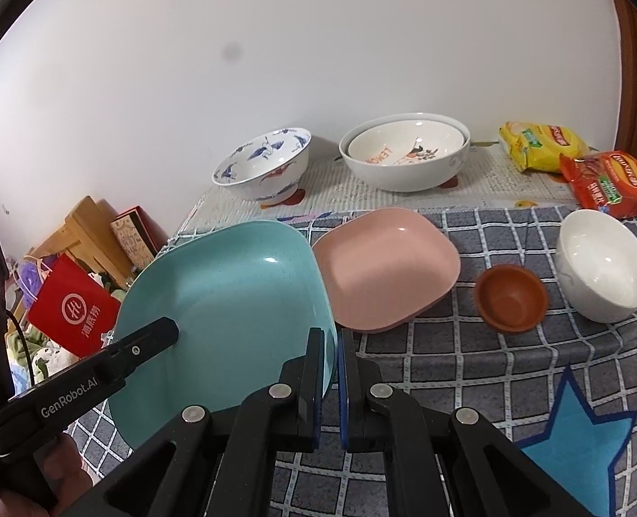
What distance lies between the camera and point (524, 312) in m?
0.196

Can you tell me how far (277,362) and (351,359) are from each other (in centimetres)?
6.2

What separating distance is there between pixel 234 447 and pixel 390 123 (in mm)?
495

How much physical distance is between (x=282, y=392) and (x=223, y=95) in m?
0.556

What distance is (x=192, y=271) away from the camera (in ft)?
0.650

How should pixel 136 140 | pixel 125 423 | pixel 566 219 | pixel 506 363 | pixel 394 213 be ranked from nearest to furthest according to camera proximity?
pixel 125 423 → pixel 506 363 → pixel 566 219 → pixel 394 213 → pixel 136 140

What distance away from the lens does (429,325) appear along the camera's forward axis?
0.235 m

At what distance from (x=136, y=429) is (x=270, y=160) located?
19.50 inches

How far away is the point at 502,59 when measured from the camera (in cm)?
30.4

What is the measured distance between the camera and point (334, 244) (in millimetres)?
320

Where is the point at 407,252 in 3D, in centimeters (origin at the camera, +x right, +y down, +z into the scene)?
(9.7, -0.7, 29.2)

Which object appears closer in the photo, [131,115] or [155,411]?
[155,411]

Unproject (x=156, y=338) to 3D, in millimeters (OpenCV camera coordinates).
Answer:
(-101, 49, 146)

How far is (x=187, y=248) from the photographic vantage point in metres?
0.191

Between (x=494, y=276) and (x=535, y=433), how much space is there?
14.9cm

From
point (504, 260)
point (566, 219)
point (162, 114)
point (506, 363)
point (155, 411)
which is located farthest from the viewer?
point (162, 114)

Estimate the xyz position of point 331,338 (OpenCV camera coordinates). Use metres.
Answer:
(0.006, 0.036, 0.121)

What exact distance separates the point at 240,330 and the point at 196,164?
553 millimetres

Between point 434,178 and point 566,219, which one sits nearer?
point 566,219

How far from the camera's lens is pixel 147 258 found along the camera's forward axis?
766mm

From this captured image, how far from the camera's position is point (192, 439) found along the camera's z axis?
0.054 m

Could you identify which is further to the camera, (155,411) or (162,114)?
(162,114)

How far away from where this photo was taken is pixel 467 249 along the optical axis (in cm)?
27.7
